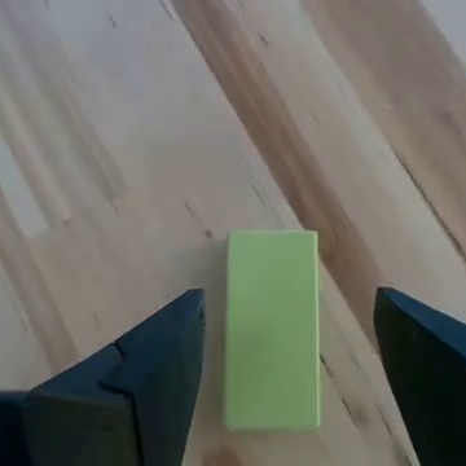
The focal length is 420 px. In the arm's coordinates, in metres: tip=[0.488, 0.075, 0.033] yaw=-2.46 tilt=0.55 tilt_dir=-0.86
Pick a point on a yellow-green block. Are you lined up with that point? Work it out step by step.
Yellow-green block: pixel (273, 328)
Spot straight below the gripper: (291, 308)
Gap right in the picture ≈ -0.005 m
Gap up in the picture ≈ -0.006 m
Picture right, in the arm's axes = (cos(yaw), sin(yaw)) = (cos(-2.46), sin(-2.46)) = (-0.777, -0.630)
Picture up, in the arm's axes = (-sin(yaw), cos(yaw)) = (0.630, -0.777)
Move = gap right * picture right + gap up * picture up = -0.005 * (-0.777, -0.630) + (-0.006) * (0.630, -0.777) = (0.000, 0.008) m
Goal = tip + move = (0.488, 0.075) + (0.000, 0.008) = (0.488, 0.083) m
Length of the move = sqrt(0.000^2 + 0.008^2) = 0.008 m
Lined up (within 0.02 m)? 0.008 < 0.02, so yes
